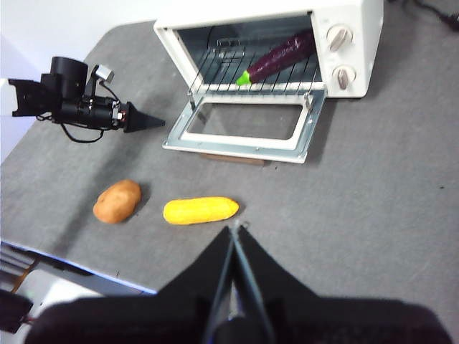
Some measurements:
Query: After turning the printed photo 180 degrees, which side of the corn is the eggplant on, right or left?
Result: left
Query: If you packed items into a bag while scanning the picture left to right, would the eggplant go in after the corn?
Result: yes
